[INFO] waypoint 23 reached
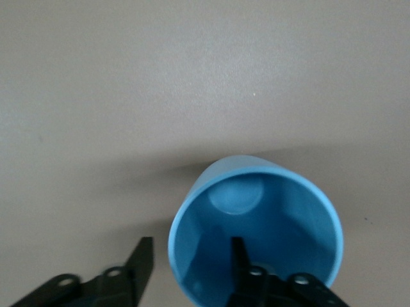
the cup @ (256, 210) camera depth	20 centimetres
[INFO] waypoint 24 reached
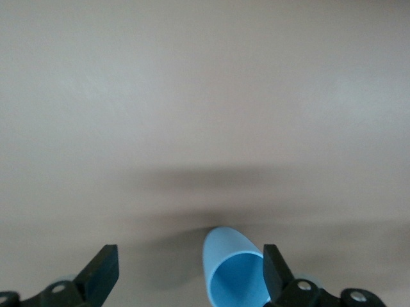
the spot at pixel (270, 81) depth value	34 centimetres
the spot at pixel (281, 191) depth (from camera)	36 centimetres
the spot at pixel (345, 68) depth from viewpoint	35 centimetres
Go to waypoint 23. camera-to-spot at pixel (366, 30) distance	18 centimetres
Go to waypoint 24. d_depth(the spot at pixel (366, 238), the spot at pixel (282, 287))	29 centimetres
